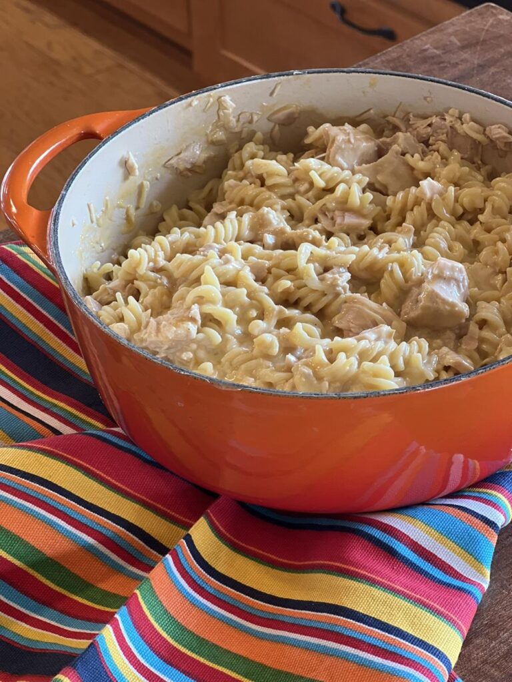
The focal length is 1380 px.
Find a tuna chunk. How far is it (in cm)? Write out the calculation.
Position in the image: (365, 316)
Endpoints: (337, 314), (403, 322)
Apparent span = sqrt((403 - 337)^2 + (322 - 314)^2) = 66 px
True span: about 3.7 cm
Depth = focal length * true span / apparent span = 1380 * 3.7 / 66 = 77.4 cm
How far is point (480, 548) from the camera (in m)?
0.697
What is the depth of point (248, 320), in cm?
77.4
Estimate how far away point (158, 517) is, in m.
0.748
